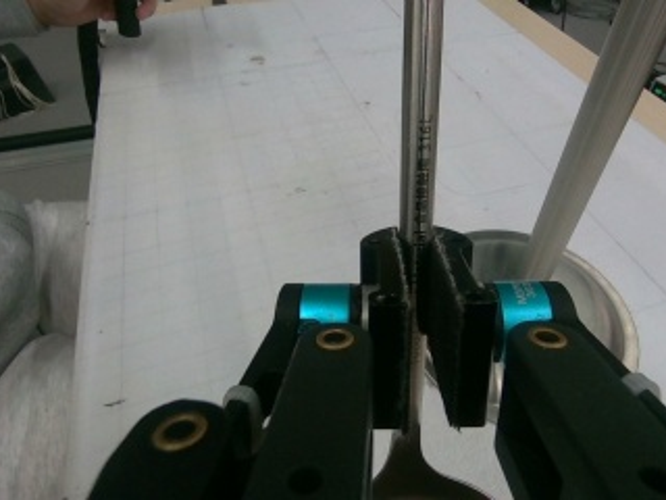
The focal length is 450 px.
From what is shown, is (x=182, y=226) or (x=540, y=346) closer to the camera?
(x=540, y=346)

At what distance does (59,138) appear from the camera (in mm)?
1585

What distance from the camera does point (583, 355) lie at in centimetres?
6.3

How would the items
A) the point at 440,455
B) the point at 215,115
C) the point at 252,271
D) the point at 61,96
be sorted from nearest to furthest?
the point at 440,455 < the point at 252,271 < the point at 215,115 < the point at 61,96

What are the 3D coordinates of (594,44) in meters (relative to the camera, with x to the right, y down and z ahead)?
(1.215, -0.956, 2.008)

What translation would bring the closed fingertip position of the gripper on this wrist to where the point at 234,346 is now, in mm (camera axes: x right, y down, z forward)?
(-76, 52, 167)

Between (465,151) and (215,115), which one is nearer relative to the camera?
(465,151)

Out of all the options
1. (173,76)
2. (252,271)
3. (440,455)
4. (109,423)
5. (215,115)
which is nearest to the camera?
(440,455)

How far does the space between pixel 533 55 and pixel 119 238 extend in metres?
0.496

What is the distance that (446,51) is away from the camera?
0.540 metres

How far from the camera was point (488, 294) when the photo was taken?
3.06 inches

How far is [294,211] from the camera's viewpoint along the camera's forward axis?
1.167 ft

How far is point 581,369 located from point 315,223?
0.292 m

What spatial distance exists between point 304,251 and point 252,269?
0.127 ft

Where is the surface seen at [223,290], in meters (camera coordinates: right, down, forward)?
(-0.072, 0.027, 0.307)

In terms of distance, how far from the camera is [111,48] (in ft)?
1.846

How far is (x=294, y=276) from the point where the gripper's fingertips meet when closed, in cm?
20.7

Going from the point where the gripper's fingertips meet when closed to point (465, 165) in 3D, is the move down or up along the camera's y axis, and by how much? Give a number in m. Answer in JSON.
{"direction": "up", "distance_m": 0.080}

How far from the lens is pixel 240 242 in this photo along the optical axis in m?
0.337

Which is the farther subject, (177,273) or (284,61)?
(284,61)

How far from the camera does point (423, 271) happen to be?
0.100m

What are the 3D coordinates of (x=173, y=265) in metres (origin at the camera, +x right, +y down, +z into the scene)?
(-0.111, 0.011, 0.325)

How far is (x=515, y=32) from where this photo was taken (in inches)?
22.58

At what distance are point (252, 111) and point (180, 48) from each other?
0.588 feet

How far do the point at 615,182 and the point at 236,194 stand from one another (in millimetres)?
317

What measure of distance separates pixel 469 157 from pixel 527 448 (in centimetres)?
36.1

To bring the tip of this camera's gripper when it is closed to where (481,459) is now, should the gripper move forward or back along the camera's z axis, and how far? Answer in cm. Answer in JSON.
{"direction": "forward", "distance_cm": 11.5}
